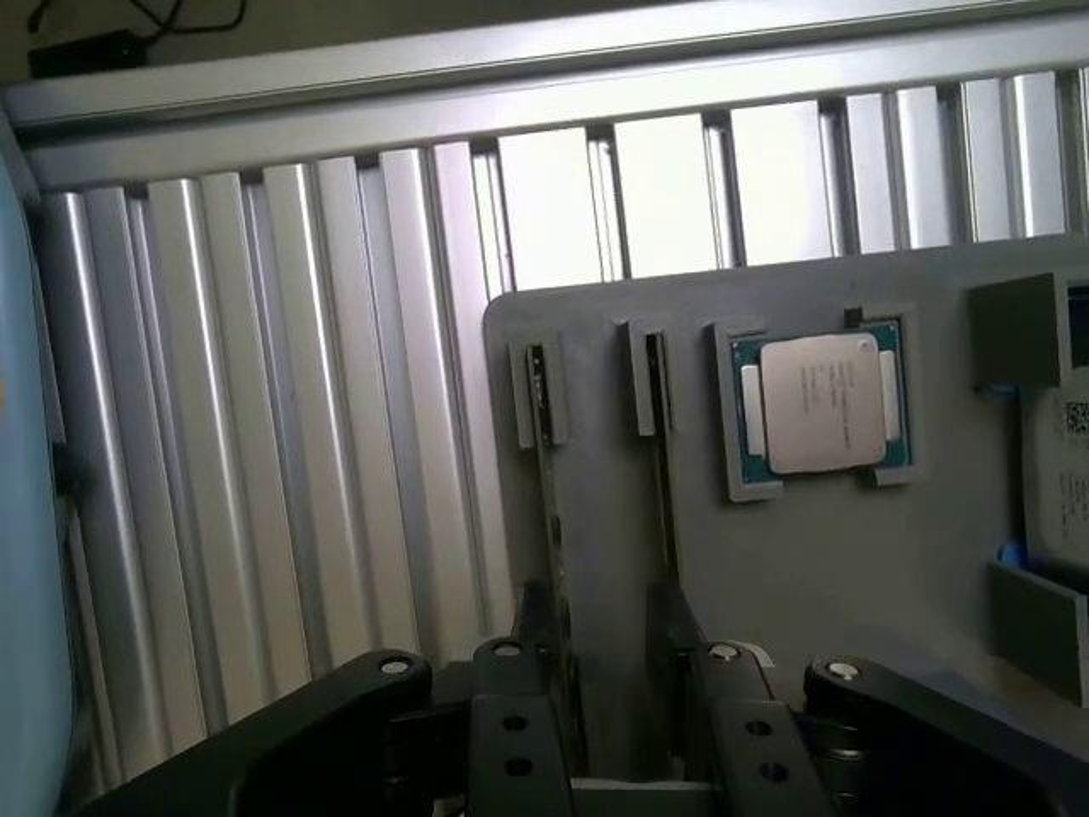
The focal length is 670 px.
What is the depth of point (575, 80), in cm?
23.2
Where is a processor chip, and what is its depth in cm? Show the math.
Position in the image: (822, 378)
Edge pixels: (816, 335), (830, 471)
Apparent size = √((830 - 816)² + (471 - 335)²) = 137 px
True size ≈ 4.3 cm
Depth = focal length × true size / apparent size = 670 × 4.3 / 137 = 21.0 cm
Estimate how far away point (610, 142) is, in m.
0.23
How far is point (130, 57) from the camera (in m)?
1.08
